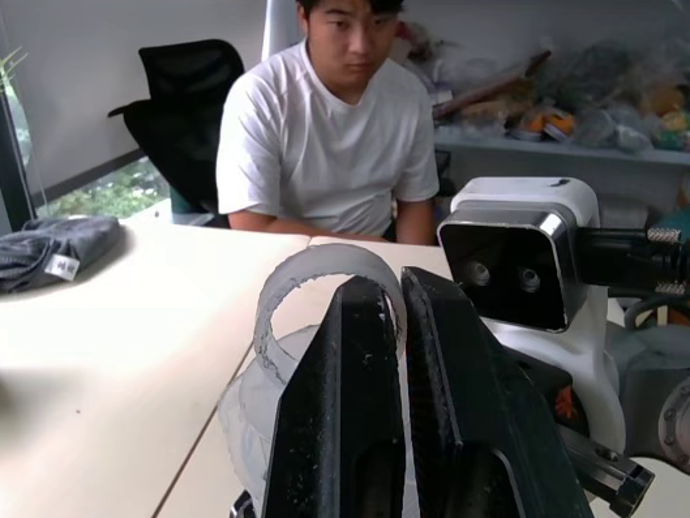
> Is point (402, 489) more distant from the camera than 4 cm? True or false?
true
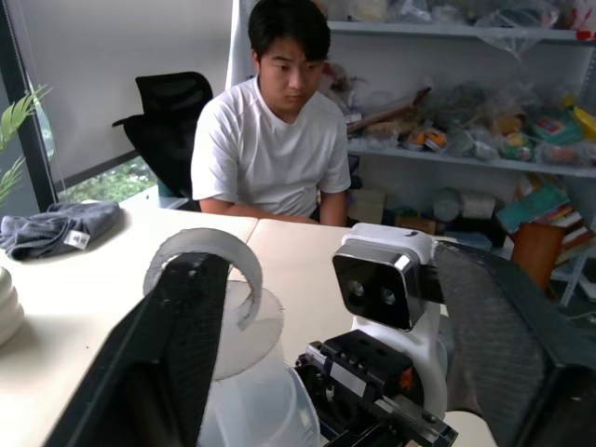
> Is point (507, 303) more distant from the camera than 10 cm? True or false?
false
